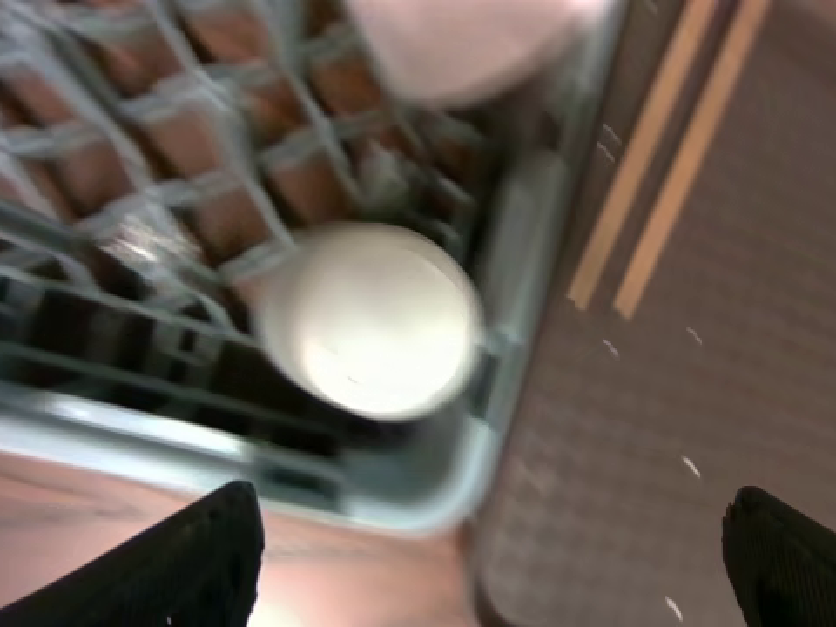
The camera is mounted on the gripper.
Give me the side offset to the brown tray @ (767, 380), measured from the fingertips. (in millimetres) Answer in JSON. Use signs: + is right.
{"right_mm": 165}
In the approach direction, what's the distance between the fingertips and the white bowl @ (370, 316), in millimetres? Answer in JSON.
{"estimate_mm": 79}
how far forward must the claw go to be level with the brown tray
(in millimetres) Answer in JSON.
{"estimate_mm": 219}
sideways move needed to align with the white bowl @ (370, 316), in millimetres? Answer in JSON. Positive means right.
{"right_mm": -36}
